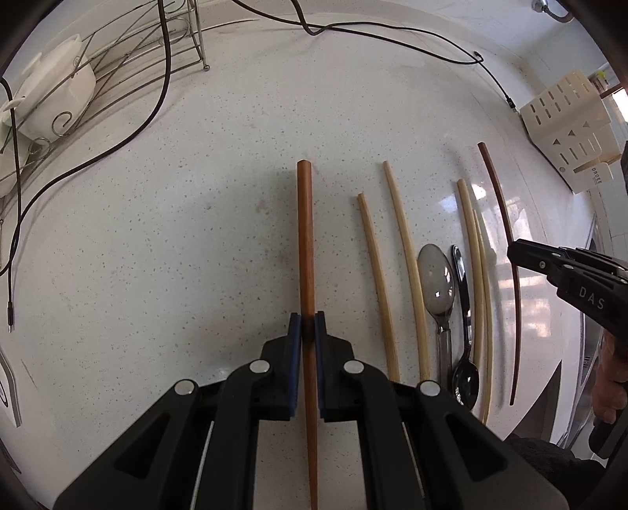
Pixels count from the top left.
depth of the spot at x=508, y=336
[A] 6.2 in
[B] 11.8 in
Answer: A
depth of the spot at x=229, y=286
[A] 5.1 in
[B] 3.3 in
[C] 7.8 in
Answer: A
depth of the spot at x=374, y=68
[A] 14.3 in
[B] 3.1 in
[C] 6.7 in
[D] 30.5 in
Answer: C
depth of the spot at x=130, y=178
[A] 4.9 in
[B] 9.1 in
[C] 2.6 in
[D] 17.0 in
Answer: A
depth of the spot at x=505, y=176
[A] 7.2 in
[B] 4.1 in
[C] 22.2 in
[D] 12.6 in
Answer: A
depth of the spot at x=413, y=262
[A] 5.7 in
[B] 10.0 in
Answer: A
